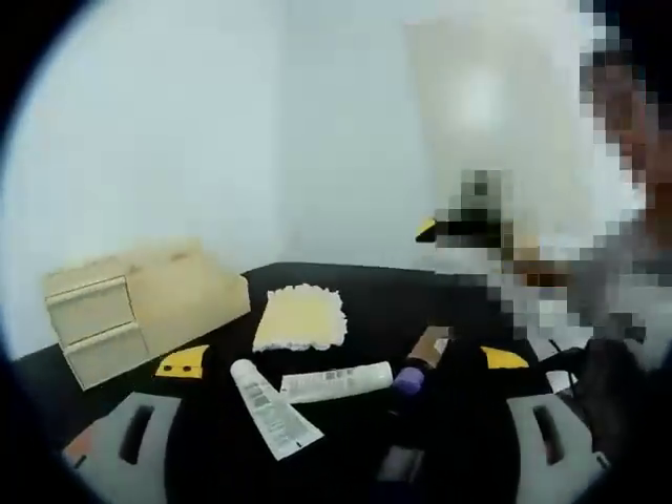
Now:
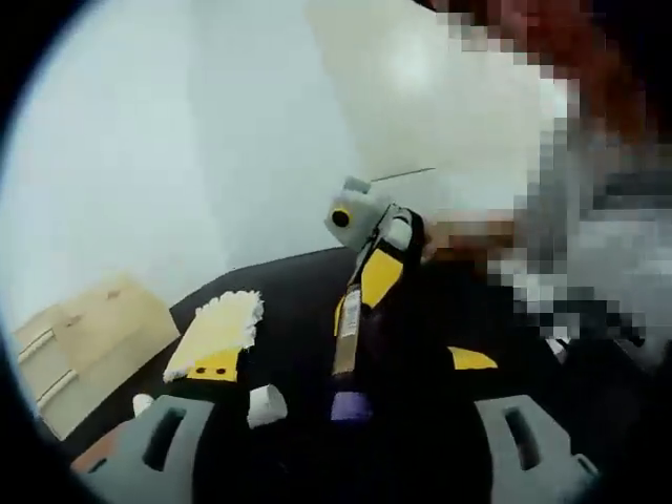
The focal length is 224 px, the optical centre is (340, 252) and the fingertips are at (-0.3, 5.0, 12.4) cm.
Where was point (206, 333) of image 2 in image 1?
[289, 317]
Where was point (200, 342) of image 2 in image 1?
[282, 325]
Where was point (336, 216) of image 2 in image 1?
[427, 232]
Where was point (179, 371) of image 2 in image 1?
[268, 344]
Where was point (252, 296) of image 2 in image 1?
[332, 294]
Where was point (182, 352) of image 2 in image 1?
[266, 328]
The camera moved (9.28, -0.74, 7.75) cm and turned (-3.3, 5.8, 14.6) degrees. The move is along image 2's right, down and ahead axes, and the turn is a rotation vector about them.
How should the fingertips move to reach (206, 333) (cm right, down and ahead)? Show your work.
Match in image 1: (289, 317)
Lens distortion: too large to triangulate
Depth by eye ≈ 23.9 cm
Right of the camera ≈ -17.5 cm
Down from the camera ≈ 10.5 cm
Offset = (right, down, depth) - fingertips = (-17.5, 10.5, 23.9) - (-0.3, 5.0, 12.4) = (-17.2, 5.5, 11.5) cm
Between the fingers? no
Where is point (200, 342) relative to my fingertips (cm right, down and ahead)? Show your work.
Match in image 1: (282, 325)
Lens distortion: too large to triangulate
Depth by eye ≈ 22.0 cm
Right of the camera ≈ -17.4 cm
Down from the camera ≈ 11.1 cm
Offset = (right, down, depth) - fingertips = (-17.4, 11.1, 22.0) - (-0.3, 5.0, 12.4) = (-17.1, 6.1, 9.6) cm
Between the fingers? no
